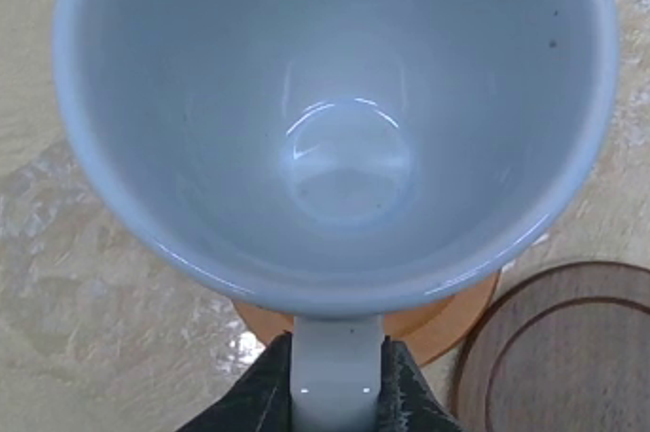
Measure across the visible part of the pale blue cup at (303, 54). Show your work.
Real size ≈ 8.3 cm
Edges: (56, 71), (617, 33)
Size in the image = √((617 - 56)² + (71 - 33)²) = 562 px
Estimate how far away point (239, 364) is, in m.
0.232
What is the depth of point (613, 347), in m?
0.220
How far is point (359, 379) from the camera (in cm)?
11.3
